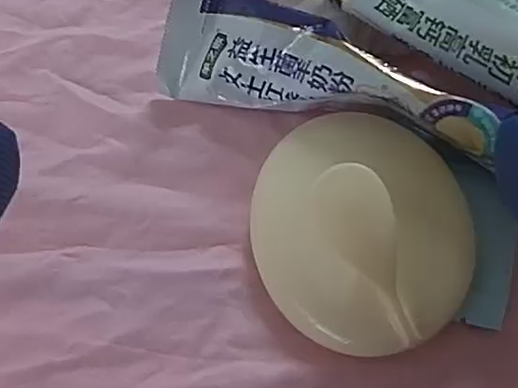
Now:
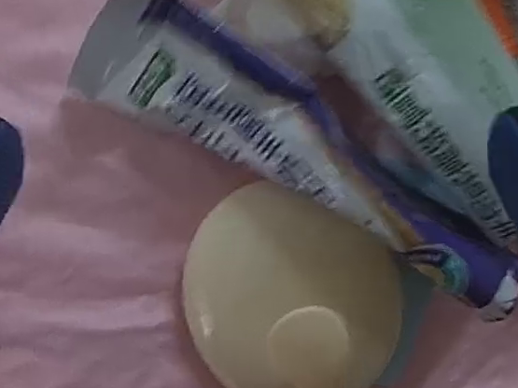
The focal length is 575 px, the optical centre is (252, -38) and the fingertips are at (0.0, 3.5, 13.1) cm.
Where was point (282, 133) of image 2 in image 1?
[307, 54]
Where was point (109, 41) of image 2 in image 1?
[178, 37]
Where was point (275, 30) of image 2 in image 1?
[305, 4]
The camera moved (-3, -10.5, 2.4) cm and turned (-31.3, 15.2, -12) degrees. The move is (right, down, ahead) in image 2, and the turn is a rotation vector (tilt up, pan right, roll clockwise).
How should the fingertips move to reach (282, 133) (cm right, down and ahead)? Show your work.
Match in image 1: (307, 54)
Lens distortion: small
Without the rotation = (307, 54) rotated by (31.3, -15.2, 12) degrees = (163, -280)
Shift in y = -280 - 133 = -413 px
Pixels from centre = -280 - (-38) = -242 px
Depth = (focal length · move down - pixels from centre · move ahead) / shift = (575 · (-10.5) - (-242) · 2.4) / (-413) = (-6037.5 - (-580.8)) / (-413) = -5456.7 / (-413) = 13.2 cm
Right of the camera ≈ 0.7 cm
Down from the camera ≈ 4.1 cm
From the fingertips = (right, down, depth) - fingertips = (0.7, 4.1, 13.2) - (0.0, 3.5, 13.1) = (0.7, 0.6, 0.1) cm
Between the fingers? yes
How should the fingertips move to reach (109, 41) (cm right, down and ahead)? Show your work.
Match in image 1: (178, 37)
Lens distortion: small
Without the rotation = (178, 37) rotated by (31.3, -15.2, 12) degrees = (15, -340)
Shift in y = -340 - 41 = -381 px
Pixels from centre = -340 - (-38) = -302 px
Depth = (focal length · move down - pixels from centre · move ahead) / shift = (575 · (-10.5) - (-302) · 2.4) / (-381) = (-6037.5 - (-724.8)) / (-381) = -5312.7 / (-381) = 13.9 cm
Right of the camera = (x - centre x) · depth / focal length = (109 - 252) · 13.9 / 575 = -3.5 cm
Down from the camera = (y - centre y) · depth / focal length = (41 - (-38)) · 13.9 / 575 = 1.9 cm
From the fingertips = (right, down, depth) - fingertips = (-3.5, 1.9, 13.9) - (0.0, 3.5, 13.1) = (-3.5, -1.6, 0.8) cm
Between the fingers? maybe
